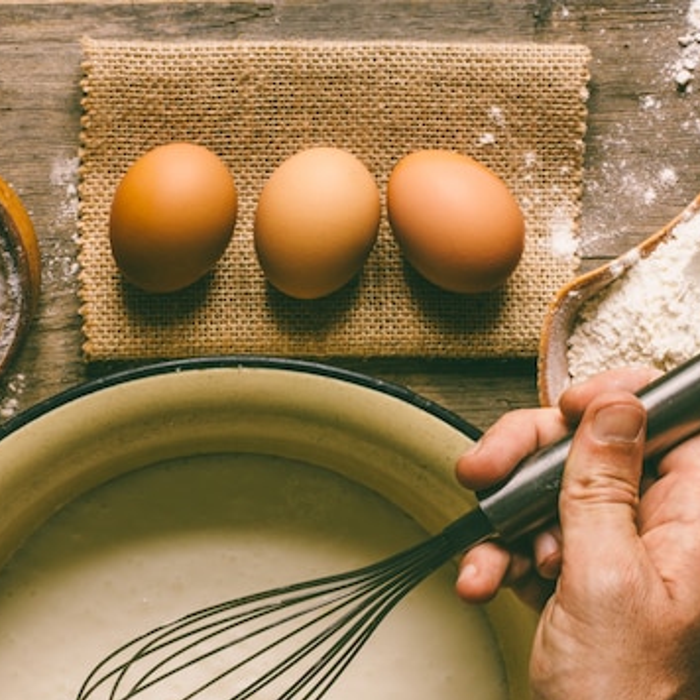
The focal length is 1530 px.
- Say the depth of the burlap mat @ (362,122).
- 22.8 inches
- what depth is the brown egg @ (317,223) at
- 21.3 inches
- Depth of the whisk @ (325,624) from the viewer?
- 22.5 inches
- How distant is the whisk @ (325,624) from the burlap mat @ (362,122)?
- 7.4 inches
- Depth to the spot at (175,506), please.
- 22.7 inches
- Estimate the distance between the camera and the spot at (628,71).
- 23.2 inches
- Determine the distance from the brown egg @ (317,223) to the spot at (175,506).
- 4.8 inches
